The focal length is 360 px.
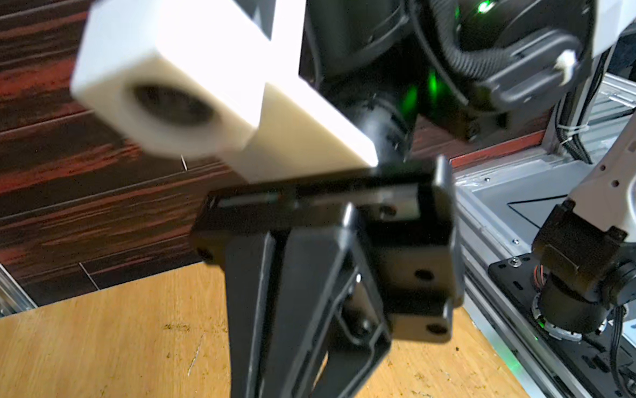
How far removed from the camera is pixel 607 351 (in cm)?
41.5

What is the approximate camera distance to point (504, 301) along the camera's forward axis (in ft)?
1.605

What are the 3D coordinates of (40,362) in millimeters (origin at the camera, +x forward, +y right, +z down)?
(442, -394, 216)

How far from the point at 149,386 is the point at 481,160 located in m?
0.657

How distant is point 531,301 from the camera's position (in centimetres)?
47.6

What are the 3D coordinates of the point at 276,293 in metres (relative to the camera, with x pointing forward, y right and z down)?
(0.117, -0.014, 0.030)

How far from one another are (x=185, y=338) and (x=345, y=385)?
0.397m

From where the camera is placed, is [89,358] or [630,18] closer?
[630,18]

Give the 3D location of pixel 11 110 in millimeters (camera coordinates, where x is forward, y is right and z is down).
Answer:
(419, -384, -103)

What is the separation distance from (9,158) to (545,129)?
34.29 inches

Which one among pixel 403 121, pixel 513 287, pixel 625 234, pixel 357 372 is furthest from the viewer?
pixel 513 287

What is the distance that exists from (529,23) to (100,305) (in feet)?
1.947

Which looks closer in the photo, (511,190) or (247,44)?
(247,44)

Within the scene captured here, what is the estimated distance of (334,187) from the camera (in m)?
0.132

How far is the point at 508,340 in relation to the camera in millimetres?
466

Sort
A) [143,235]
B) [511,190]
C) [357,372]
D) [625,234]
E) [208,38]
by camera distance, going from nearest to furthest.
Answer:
[208,38] → [357,372] → [625,234] → [143,235] → [511,190]

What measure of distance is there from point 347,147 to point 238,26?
54 millimetres

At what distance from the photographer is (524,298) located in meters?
0.480

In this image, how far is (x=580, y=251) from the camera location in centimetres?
38.3

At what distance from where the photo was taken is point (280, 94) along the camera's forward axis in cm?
9.9

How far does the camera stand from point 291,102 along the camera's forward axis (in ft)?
0.338

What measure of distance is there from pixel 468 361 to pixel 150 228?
0.480 meters
